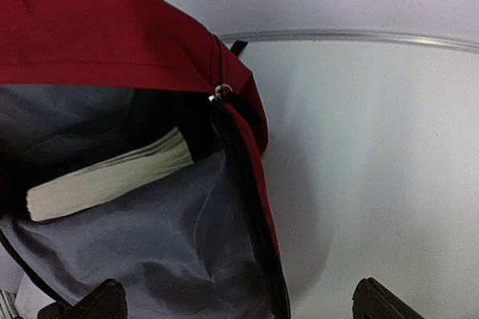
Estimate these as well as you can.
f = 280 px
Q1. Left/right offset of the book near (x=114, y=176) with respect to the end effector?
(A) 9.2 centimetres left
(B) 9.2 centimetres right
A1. (A)

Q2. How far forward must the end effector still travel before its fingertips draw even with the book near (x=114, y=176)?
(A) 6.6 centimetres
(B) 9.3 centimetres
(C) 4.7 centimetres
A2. (B)

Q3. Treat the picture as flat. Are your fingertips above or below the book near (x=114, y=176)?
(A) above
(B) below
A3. (B)

